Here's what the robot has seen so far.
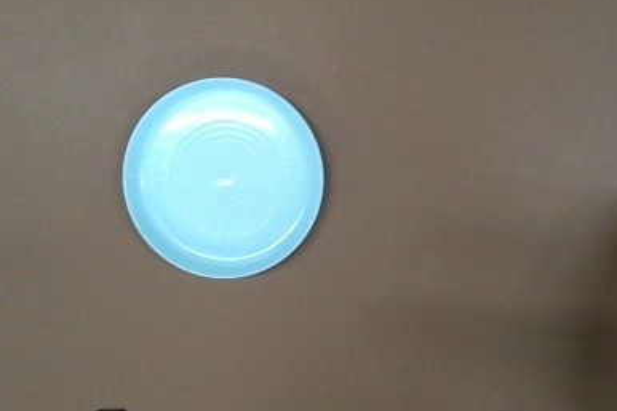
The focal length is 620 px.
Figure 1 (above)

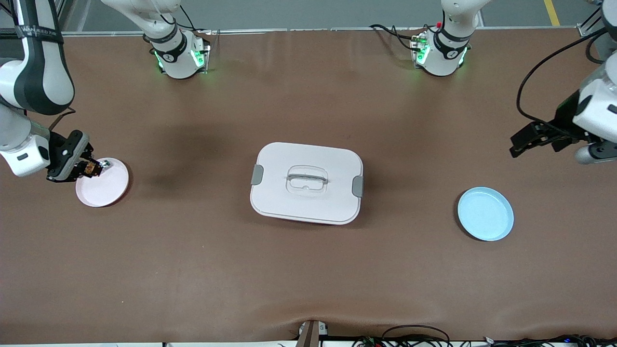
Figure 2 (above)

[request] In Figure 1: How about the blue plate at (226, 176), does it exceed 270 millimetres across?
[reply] no
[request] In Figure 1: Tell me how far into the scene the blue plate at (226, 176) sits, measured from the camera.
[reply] About 583 millimetres.
